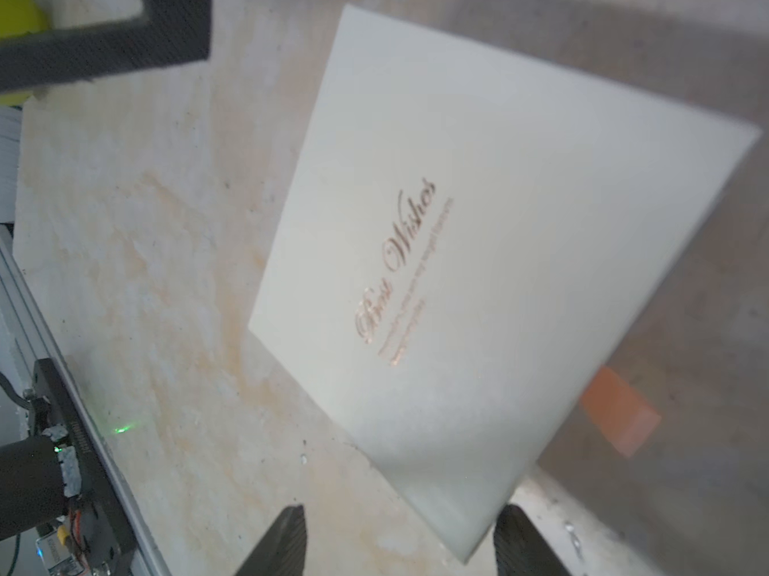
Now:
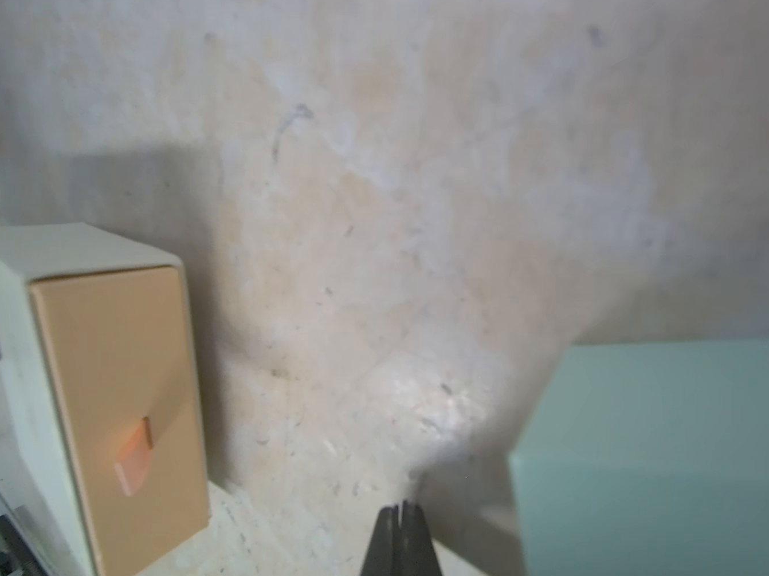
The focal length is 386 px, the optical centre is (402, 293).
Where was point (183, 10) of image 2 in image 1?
out of view
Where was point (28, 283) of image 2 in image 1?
moved
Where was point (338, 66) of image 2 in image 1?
out of view
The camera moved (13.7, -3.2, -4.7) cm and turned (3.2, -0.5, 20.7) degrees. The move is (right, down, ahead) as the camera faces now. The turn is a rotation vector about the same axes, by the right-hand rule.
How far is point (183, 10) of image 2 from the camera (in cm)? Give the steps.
Same point in image 1: out of view, so can't triangulate
Depth ≈ 10.6 cm
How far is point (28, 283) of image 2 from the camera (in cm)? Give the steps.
Same point in image 1: it moved, so can't triangulate
Depth ≈ 8.7 cm
